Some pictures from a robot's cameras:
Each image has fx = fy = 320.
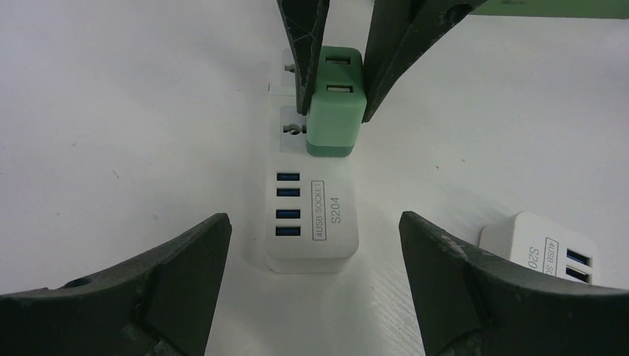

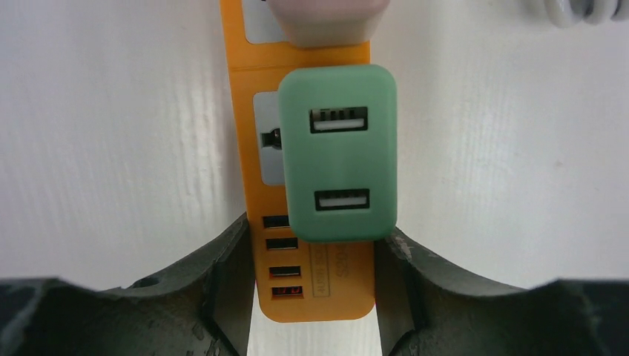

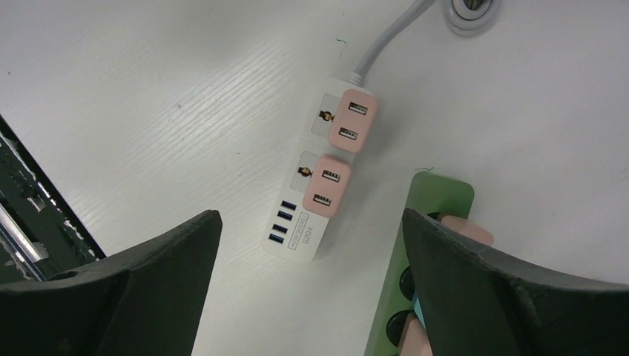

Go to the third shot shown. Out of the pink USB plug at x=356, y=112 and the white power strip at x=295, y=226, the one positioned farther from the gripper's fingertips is the white power strip.
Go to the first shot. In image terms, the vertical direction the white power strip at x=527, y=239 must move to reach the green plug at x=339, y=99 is up.
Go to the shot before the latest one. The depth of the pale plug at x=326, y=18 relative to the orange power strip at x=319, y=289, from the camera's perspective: closer.
